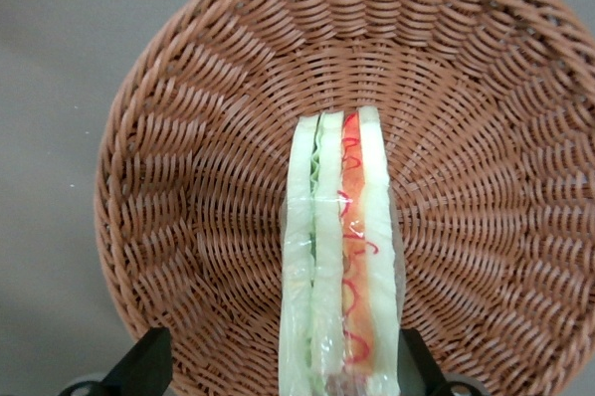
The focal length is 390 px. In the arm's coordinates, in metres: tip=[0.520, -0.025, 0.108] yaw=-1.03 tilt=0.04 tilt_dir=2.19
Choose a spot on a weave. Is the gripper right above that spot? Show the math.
Weave: pixel (492, 216)
Spot straight below the gripper: (287, 334)
Error right in the picture ≈ 0.121 m
Error up in the picture ≈ 0.034 m
Picture right, in the arm's axes = (cos(yaw), sin(yaw)) = (cos(-1.03), sin(-1.03)) = (0.515, -0.857)
Picture up, in the arm's axes = (-sin(yaw), cos(yaw)) = (0.857, 0.515)
Move = error right * picture right + error up * picture up = 0.121 * (0.515, -0.857) + 0.034 * (0.857, 0.515) = (0.091, -0.086) m
Target = tip + move = (0.520, -0.025) + (0.091, -0.086) = (0.611, -0.111) m
Distance to move = sqrt(0.091^2 + (-0.086)^2) = 0.125 m
Lined up (within 0.02 m)? 0.125 >= 0.02, so no
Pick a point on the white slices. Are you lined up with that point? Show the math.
White slices: pixel (338, 267)
Spot straight below the gripper: (287, 334)
Error right in the picture ≈ 0.022 m
Error up in the picture ≈ 0.030 m
Picture right, in the arm's axes = (cos(yaw), sin(yaw)) = (cos(-1.03), sin(-1.03)) = (0.515, -0.857)
Picture up, in the arm's axes = (-sin(yaw), cos(yaw)) = (0.857, 0.515)
Move = error right * picture right + error up * picture up = 0.022 * (0.515, -0.857) + 0.030 * (0.857, 0.515) = (0.037, -0.003) m
Target = tip + move = (0.520, -0.025) + (0.037, -0.003) = (0.557, -0.028) m
Distance to move = sqrt(0.037^2 + (-0.003)^2) = 0.037 m
Lined up (within 0.02 m)? 0.037 >= 0.02, so no
